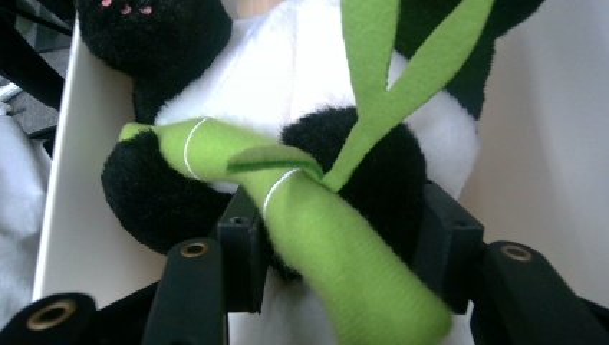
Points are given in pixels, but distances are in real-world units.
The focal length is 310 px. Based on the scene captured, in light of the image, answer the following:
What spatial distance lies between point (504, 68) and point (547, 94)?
0.036 metres

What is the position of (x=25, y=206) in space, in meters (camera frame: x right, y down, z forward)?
(-0.303, 0.037, 0.337)

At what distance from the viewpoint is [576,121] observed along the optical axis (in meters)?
0.225

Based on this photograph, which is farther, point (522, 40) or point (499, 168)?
point (522, 40)

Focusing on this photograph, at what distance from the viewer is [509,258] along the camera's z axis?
66 mm

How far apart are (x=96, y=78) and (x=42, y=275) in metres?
0.180

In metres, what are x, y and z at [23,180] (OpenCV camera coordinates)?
(-0.316, 0.009, 0.349)

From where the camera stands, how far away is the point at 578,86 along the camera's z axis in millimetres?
231

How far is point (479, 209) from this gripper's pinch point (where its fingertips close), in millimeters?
158

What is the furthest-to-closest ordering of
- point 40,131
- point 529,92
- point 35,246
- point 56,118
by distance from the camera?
1. point 56,118
2. point 40,131
3. point 35,246
4. point 529,92

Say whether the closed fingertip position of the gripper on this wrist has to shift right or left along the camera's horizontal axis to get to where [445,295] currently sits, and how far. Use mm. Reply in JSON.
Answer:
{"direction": "right", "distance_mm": 26}

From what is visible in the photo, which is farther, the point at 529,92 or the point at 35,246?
the point at 35,246

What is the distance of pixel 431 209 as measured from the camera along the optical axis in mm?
82

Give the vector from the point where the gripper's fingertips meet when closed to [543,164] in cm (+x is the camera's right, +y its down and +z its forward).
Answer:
(16.2, -1.2, 10.8)

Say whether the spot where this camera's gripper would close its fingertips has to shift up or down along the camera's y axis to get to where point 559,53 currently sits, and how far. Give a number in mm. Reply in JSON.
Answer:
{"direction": "up", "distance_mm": 98}

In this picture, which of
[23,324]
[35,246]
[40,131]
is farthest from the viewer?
[40,131]

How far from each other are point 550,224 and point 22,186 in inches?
19.73

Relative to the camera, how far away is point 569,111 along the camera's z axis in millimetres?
227

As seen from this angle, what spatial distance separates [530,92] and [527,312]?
0.795ft

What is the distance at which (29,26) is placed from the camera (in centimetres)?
122.5

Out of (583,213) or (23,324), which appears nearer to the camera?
(23,324)

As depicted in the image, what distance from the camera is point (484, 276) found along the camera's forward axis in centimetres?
6.7

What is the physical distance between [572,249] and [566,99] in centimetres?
10.9

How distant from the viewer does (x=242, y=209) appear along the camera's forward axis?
0.263 feet

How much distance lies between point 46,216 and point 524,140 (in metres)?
0.391

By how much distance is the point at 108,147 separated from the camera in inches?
10.87

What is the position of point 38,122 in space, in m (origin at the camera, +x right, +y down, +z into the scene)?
(-0.970, -0.180, 1.129)
